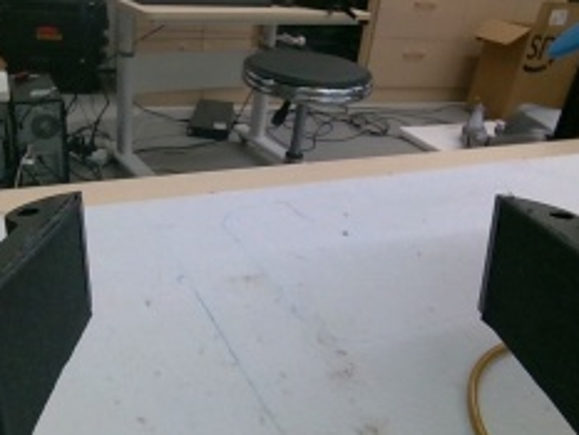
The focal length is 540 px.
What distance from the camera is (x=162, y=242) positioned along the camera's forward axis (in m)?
0.402

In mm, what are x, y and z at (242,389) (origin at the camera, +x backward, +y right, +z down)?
(-287, -26, 91)

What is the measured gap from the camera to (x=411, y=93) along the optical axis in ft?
10.309

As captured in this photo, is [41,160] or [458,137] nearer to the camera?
[41,160]

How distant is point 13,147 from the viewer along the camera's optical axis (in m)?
1.445

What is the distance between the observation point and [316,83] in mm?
1216

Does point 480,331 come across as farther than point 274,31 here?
No

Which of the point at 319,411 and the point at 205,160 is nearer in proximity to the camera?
the point at 319,411

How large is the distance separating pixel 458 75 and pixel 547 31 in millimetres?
501

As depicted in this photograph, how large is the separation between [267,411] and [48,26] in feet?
8.743

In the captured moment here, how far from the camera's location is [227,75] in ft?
8.288

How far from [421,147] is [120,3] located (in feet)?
5.280

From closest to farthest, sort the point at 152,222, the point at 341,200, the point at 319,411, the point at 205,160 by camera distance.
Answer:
the point at 319,411
the point at 152,222
the point at 341,200
the point at 205,160

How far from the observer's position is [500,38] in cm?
292.9

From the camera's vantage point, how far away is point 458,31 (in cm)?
307.2

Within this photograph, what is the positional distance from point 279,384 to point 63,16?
2.628 metres

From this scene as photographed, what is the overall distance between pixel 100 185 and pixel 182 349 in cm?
23.8

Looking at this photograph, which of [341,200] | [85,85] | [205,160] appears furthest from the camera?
[85,85]

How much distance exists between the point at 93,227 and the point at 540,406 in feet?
1.047

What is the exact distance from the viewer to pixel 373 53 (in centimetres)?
292.8

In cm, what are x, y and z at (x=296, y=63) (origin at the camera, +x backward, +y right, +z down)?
(-132.7, 1.5, -38.1)

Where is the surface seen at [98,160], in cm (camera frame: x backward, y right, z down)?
(-193.6, -71.2, -21.2)

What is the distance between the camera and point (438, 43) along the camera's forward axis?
3060 mm
